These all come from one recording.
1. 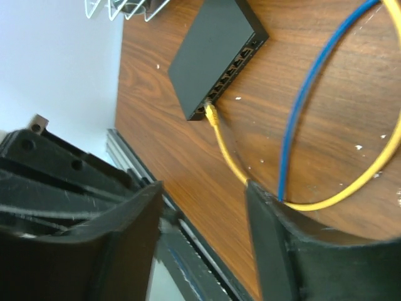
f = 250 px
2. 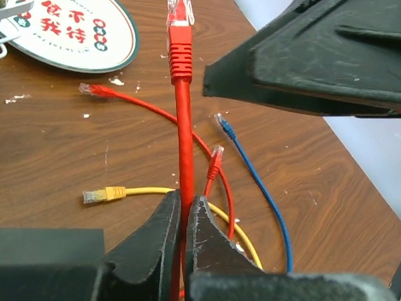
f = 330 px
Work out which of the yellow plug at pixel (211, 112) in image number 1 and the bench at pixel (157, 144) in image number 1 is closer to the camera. yellow plug
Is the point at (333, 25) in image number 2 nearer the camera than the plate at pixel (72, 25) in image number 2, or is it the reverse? point at (333, 25) in image number 2
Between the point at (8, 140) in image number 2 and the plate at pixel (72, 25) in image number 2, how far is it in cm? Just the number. 19.7
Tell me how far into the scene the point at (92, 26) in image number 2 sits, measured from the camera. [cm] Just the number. 45.4
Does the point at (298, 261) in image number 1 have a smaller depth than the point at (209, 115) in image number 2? Yes.
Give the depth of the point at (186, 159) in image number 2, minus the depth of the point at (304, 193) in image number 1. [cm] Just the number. -11.6
